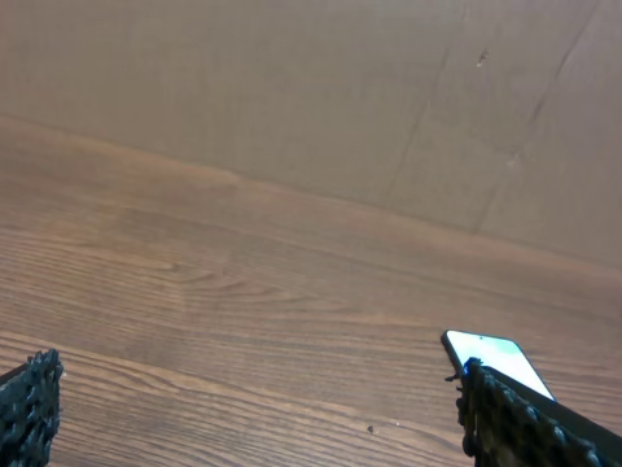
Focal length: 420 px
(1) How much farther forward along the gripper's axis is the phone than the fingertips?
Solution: 232 mm
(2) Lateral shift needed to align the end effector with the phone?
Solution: right: 219 mm
